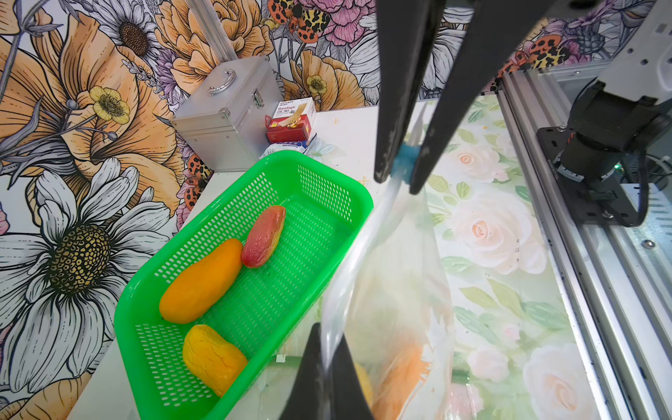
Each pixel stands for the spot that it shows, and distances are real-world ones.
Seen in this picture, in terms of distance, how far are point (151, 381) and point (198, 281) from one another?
128 mm

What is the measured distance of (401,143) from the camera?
95mm

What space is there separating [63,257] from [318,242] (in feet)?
1.34

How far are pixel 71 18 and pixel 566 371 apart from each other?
0.84 meters

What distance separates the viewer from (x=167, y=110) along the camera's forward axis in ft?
1.77

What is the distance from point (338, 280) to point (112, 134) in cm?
55.4

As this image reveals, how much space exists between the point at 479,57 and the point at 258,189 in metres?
0.45

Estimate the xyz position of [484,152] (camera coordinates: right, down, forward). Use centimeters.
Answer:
(31.4, -9.7, 47.6)

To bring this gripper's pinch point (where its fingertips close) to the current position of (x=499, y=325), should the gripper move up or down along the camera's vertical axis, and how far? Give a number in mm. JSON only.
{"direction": "down", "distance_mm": 100}

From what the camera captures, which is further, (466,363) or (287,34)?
(287,34)

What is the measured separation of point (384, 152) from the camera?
0.309 ft

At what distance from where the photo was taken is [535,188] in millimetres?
408

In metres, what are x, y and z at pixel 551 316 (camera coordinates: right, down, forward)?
(0.285, 0.136, 0.301)

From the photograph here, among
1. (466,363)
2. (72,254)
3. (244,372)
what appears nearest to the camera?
(244,372)

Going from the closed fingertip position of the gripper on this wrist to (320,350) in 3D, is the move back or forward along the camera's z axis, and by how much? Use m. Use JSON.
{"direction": "back", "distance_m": 0.018}

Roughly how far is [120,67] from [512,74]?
856 millimetres

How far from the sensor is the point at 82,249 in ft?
1.30

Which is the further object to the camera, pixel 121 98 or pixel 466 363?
pixel 121 98

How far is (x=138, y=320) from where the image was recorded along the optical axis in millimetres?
355

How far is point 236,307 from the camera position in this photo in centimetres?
41.0

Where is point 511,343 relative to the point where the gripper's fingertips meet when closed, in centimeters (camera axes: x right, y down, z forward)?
(23.0, 11.5, 20.0)

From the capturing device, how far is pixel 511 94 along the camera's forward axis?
0.54m

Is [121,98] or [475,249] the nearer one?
[475,249]

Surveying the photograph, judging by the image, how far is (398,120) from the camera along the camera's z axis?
0.282ft

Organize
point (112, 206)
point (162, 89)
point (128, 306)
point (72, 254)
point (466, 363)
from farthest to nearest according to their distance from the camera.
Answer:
point (162, 89), point (112, 206), point (72, 254), point (128, 306), point (466, 363)

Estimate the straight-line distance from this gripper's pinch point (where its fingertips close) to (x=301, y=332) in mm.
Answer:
308

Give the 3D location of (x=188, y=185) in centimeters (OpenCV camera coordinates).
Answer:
(-35.2, -4.2, 59.1)
